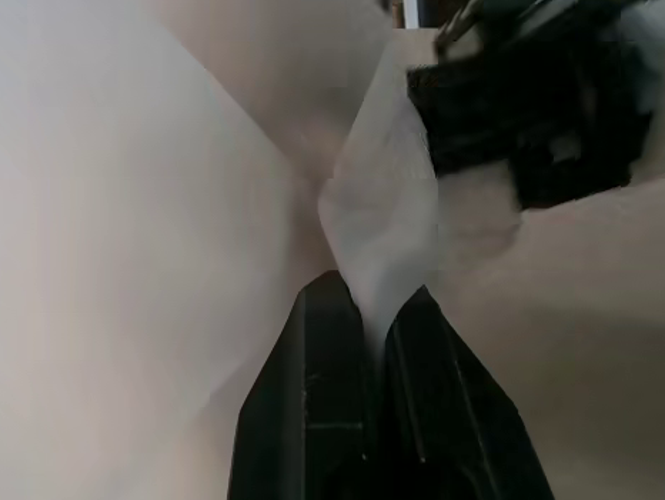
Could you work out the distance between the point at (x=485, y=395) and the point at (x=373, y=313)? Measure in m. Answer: 0.017 m
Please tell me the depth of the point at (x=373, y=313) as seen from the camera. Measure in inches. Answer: Somewhere near 2.9 in.
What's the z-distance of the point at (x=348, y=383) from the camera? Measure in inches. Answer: 2.5 in or so.
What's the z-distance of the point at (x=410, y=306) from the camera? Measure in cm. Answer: It's about 7.3 cm away.
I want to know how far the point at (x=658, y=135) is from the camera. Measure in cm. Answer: Looks like 15.2 cm.
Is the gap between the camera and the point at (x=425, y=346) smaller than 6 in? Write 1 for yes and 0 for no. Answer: 1
